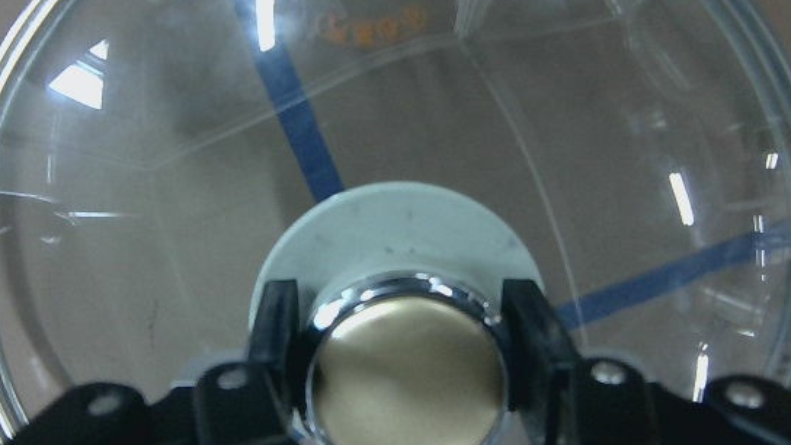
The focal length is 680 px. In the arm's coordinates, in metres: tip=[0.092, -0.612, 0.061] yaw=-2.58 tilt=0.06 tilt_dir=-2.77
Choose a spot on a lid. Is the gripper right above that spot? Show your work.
Lid: at (330, 12)
Spot straight below the gripper: (402, 320)
Gap right in the image ~ -0.015 m
Gap up in the image ~ 0.070 m
Image right, in the arm's axes = (cos(yaw), sin(yaw)) = (cos(-2.58), sin(-2.58)) = (-0.846, -0.533)
Image up, in the arm's axes = (-sin(yaw), cos(yaw)) = (0.533, -0.846)
Move = gap right * image right + gap up * image up = -0.015 * (-0.846, -0.533) + 0.070 * (0.533, -0.846) = (0.050, -0.051) m
Goal = tip + move = (0.092, -0.612) + (0.050, -0.051) = (0.142, -0.663) m
Length of the move = sqrt(0.050**2 + (-0.051)**2) = 0.071 m
Lined up (within 0.02 m)? 0.071 >= 0.02, so no
